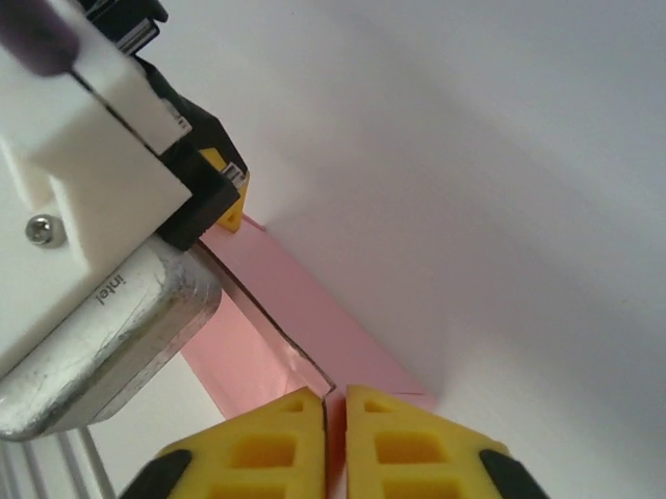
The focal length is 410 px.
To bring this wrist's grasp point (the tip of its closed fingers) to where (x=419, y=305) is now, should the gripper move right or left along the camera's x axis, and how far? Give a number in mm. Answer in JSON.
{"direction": "right", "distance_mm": 44}

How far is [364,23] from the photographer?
0.288m

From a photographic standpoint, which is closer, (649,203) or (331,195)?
(649,203)

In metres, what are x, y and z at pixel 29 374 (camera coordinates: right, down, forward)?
(-0.054, 0.022, 0.072)

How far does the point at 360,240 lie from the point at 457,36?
147mm

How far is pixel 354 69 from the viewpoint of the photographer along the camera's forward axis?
280 mm

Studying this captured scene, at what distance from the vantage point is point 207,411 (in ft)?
0.787

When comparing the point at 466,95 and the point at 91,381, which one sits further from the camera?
the point at 466,95

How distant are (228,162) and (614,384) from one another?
0.191 m

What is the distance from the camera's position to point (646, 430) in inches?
6.72

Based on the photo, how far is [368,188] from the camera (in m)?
0.249

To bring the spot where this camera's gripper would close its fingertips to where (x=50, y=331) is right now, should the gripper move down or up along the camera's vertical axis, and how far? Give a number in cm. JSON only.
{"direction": "up", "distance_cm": 2.1}

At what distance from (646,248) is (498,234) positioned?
6.6 centimetres

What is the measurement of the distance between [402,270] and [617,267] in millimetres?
103

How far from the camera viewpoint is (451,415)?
0.647 ft

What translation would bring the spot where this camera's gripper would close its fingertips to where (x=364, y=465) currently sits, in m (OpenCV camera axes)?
(0.003, -0.003, -0.033)

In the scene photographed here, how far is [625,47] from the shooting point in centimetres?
22.0

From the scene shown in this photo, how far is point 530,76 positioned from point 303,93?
14.7cm

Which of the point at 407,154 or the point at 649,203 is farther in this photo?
the point at 407,154

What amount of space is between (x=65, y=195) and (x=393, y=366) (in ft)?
0.574

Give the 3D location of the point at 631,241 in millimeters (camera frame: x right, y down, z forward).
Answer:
(142, -3, 193)

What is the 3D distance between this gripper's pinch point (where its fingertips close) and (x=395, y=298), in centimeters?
13.3

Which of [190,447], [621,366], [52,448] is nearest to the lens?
[190,447]

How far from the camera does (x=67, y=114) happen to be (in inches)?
2.54

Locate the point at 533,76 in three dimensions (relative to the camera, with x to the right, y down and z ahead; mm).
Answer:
(115, -100, 233)

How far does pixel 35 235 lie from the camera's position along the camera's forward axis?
0.064m

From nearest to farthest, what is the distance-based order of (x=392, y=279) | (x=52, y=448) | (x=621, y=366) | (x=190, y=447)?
(x=190, y=447) → (x=621, y=366) → (x=392, y=279) → (x=52, y=448)
